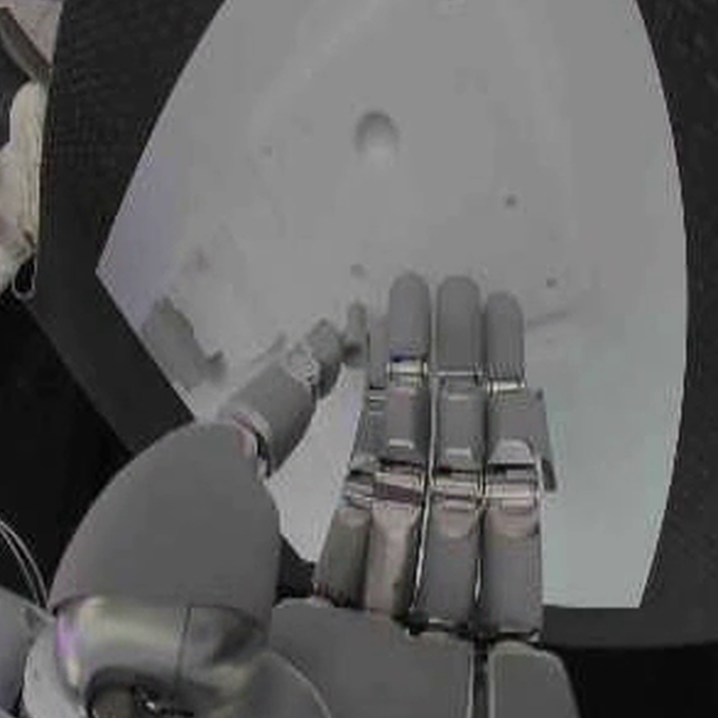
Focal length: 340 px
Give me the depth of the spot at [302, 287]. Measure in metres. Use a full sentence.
From the viewpoint of this photo, the spot at [302, 287] is 0.180 m away.
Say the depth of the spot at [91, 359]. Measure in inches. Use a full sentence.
The spot at [91, 359] appears at a camera distance of 15.6 in.
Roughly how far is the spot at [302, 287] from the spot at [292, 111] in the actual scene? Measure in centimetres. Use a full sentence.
The actual distance between the spot at [302, 287] and the spot at [292, 111] is close to 7.4 cm.
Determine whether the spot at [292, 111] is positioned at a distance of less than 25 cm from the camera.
yes
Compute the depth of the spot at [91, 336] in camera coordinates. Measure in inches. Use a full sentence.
The distance between the lens and the spot at [91, 336] is 14.0 in.
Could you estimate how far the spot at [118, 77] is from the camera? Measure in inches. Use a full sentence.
The distance from the camera to the spot at [118, 77] is 5.8 in.
